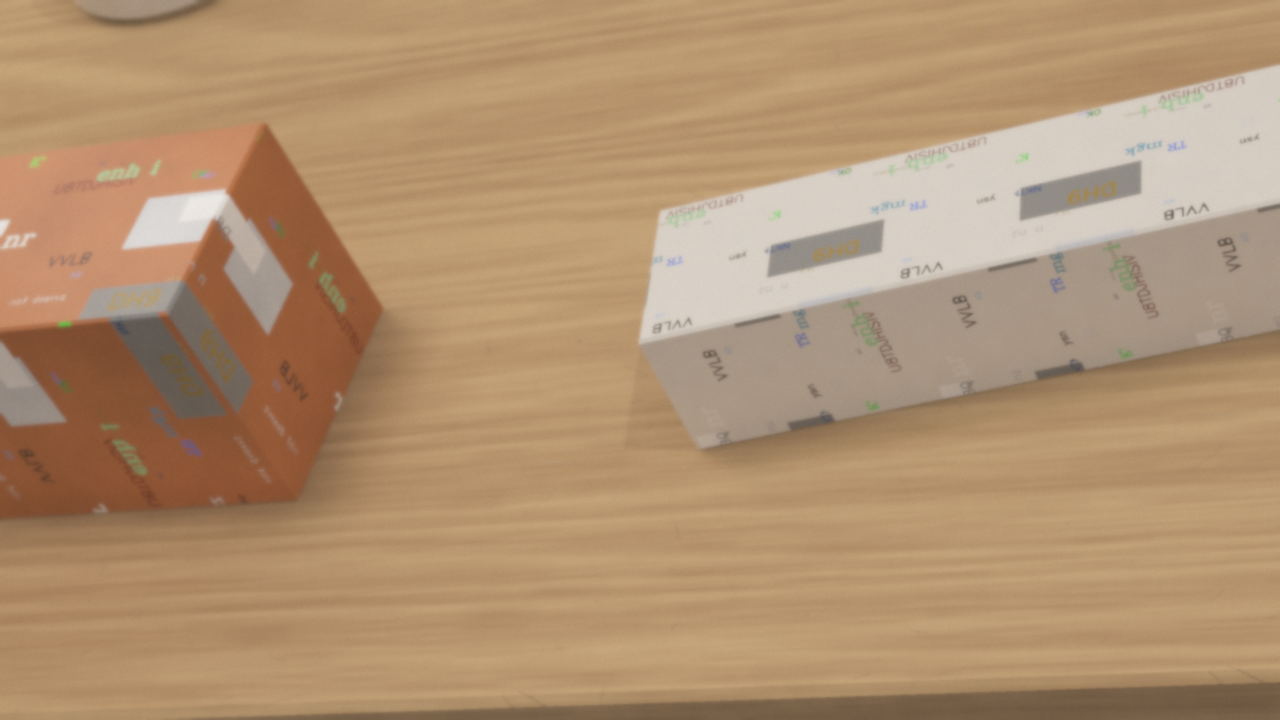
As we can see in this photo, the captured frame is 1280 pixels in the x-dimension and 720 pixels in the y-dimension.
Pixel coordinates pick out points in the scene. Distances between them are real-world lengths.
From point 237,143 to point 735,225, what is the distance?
0.137 m

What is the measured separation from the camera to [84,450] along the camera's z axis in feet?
2.629

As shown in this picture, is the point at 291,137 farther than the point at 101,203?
Yes

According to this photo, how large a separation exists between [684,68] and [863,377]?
0.166 metres

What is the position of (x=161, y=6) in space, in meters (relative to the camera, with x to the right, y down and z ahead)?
(-0.151, -0.112, 0.983)

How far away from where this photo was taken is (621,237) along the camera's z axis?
2.676 feet

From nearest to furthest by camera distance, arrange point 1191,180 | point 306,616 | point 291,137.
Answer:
point 1191,180 < point 306,616 < point 291,137

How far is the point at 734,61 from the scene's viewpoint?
2.790ft

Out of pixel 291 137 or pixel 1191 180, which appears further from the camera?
pixel 291 137

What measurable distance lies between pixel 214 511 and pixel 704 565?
152 mm

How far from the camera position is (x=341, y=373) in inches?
32.04

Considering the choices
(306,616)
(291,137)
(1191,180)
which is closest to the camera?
(1191,180)

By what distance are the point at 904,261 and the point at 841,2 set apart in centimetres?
16.5

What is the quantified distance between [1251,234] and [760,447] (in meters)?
0.130

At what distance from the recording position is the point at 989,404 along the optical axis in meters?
0.716

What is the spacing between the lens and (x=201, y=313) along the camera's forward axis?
2.496 ft

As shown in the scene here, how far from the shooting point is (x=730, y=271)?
725mm

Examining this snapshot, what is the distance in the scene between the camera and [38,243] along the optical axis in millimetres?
793

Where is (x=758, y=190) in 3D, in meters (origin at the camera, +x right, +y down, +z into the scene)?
(0.028, -0.040, 0.743)

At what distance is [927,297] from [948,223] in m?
0.019

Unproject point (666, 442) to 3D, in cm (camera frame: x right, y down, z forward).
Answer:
(0.6, 2.0, 75.2)

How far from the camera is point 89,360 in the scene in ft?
2.531
